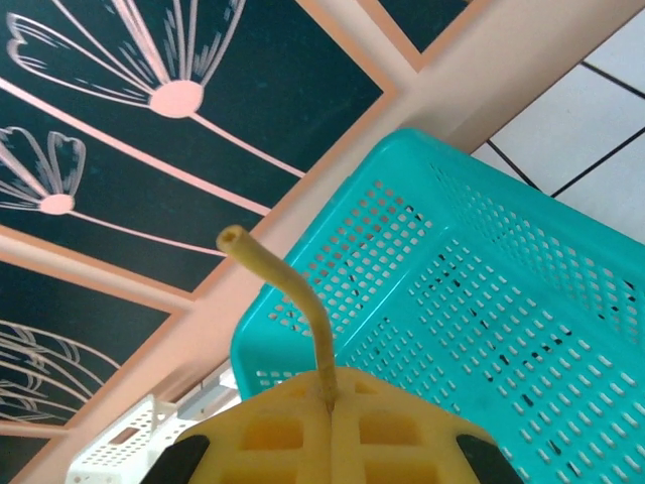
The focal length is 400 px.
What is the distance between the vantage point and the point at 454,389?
320mm

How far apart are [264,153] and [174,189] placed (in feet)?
0.295

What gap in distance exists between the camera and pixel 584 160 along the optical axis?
319 mm

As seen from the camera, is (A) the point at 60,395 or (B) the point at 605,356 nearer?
(B) the point at 605,356

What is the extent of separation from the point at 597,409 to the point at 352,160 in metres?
0.278

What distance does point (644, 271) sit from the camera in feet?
0.574

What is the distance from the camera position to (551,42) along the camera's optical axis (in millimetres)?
356

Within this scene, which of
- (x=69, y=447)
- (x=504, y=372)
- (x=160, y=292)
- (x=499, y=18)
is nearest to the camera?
(x=504, y=372)

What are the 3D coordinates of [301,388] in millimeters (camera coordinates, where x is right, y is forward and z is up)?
(-4, 81, -29)

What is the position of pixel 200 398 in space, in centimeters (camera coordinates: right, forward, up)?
(-12.9, 41.9, -16.1)

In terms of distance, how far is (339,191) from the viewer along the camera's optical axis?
0.352m

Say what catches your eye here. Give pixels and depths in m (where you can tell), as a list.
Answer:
- yellow-olive cable (307, 308)
- teal basket (504, 303): 0.316 m

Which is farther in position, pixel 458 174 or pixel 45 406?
pixel 45 406

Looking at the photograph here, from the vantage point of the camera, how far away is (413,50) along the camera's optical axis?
33.5 centimetres

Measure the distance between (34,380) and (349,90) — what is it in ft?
1.734

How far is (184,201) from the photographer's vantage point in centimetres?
38.2

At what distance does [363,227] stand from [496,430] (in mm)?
190

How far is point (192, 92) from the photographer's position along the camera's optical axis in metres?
0.316
